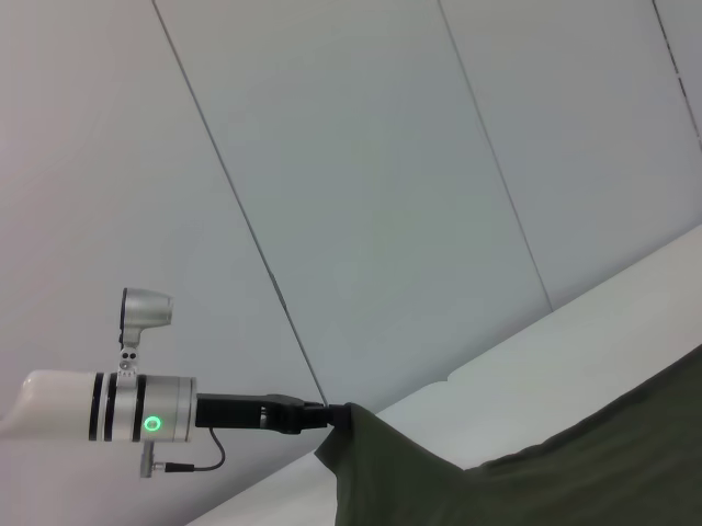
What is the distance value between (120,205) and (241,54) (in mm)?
245

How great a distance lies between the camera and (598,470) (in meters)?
0.532

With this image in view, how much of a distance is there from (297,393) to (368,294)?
164mm

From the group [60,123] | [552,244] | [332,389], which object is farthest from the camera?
[552,244]

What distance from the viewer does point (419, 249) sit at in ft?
3.084

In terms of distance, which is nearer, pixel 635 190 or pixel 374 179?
pixel 374 179

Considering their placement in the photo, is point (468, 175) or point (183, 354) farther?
point (468, 175)

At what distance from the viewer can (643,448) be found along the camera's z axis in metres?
0.536

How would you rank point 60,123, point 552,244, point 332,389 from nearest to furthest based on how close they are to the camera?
point 60,123 → point 332,389 → point 552,244

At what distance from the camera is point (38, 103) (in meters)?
0.765

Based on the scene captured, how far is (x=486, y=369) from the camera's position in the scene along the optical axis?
86.9 cm

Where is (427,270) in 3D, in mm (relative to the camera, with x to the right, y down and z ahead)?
(100, 6, 945)

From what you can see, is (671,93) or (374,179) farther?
(671,93)

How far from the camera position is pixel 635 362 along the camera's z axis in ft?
2.326

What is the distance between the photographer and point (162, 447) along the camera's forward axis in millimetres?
811

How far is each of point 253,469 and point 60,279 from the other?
0.331 meters

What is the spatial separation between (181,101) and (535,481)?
0.592 metres

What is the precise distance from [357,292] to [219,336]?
0.193 metres

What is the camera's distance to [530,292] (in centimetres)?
100.7

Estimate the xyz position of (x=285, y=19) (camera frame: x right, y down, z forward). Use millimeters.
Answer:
(-92, -321, 867)

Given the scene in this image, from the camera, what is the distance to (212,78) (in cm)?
83.5

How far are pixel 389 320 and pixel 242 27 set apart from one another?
0.430 m

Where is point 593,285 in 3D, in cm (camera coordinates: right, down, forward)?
(37.2, 3.1, 105.0)
